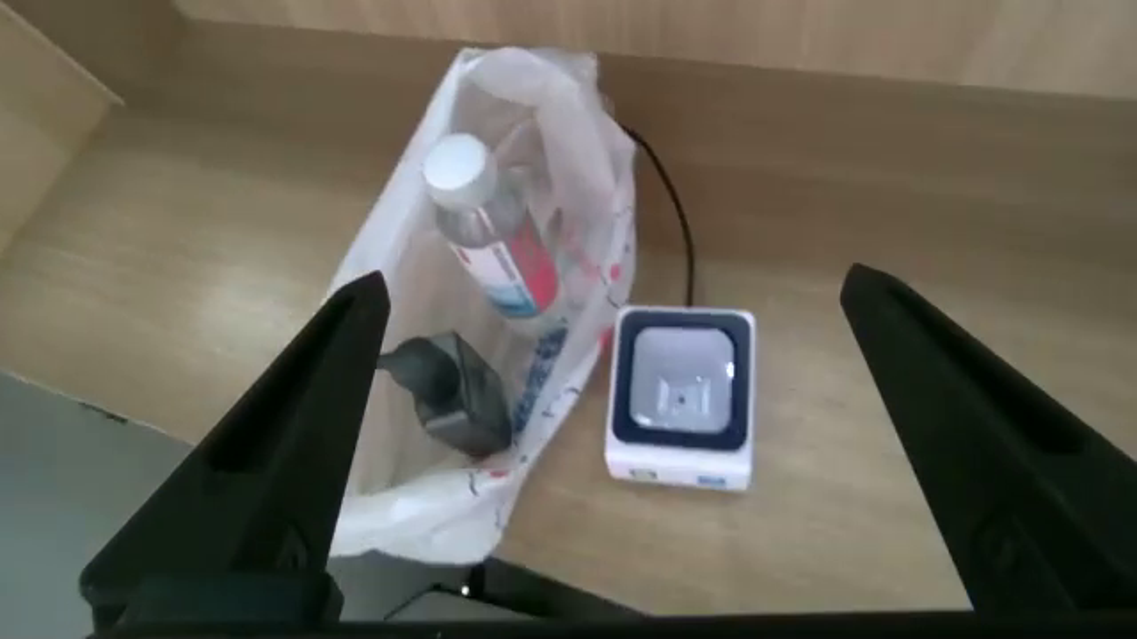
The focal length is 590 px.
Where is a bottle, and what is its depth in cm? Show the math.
Pixel: (484, 219)
Opposite edges: (455, 252), (531, 217)
Apparent size = √((531 - 455)² + (252 - 217)²) = 84 px
Real size ≈ 5.1 cm
Depth = focal length · real size / apparent size = 590 · 5.1 / 84 = 35.8 cm
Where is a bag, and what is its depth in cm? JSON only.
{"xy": [429, 499], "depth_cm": 34.8}
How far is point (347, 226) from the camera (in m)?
0.569
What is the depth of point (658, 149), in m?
0.540
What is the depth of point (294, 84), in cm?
67.7
